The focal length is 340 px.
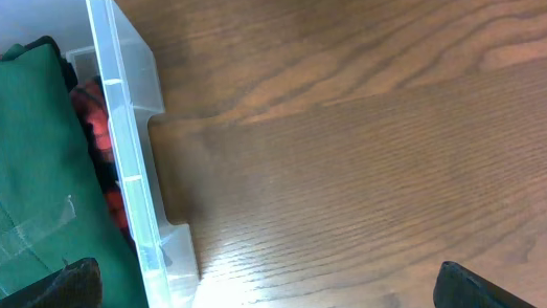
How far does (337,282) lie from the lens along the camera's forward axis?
0.312 metres

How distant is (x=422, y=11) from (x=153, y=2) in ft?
0.799

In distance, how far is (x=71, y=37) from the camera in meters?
0.278

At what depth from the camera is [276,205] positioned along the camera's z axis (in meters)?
0.311

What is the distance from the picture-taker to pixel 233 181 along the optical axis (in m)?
0.310

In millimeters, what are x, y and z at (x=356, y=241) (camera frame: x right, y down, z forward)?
(76, 81, 312)

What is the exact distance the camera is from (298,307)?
31.2cm

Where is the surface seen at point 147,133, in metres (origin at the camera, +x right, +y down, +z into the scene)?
(-0.115, -0.019, 0.309)

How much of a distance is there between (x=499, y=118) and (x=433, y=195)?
0.092m

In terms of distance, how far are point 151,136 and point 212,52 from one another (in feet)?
0.311

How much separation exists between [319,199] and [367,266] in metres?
0.077

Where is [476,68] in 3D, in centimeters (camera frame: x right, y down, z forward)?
(18.4, -7.7, 31.2)

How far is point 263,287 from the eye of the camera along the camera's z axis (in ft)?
1.020

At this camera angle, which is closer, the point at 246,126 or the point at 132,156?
the point at 132,156

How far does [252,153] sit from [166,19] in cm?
14.4

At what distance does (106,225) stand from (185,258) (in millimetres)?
87

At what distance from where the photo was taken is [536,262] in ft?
1.030

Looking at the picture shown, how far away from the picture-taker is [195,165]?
0.309 m

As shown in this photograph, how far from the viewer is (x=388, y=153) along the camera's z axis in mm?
312

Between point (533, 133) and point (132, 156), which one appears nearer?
point (132, 156)

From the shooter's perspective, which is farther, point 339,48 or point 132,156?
point 339,48
